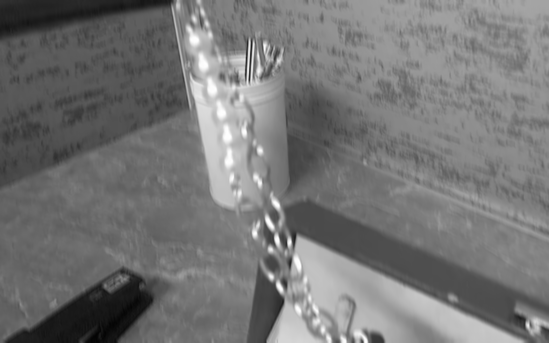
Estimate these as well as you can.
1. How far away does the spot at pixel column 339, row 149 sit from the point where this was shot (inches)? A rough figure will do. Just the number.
25
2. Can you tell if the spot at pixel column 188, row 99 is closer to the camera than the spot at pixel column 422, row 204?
No.
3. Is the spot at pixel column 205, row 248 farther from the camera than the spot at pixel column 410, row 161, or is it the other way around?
spot at pixel column 410, row 161
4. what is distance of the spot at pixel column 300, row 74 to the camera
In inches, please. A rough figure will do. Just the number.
24
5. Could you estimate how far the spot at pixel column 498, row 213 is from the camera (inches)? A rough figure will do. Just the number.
18
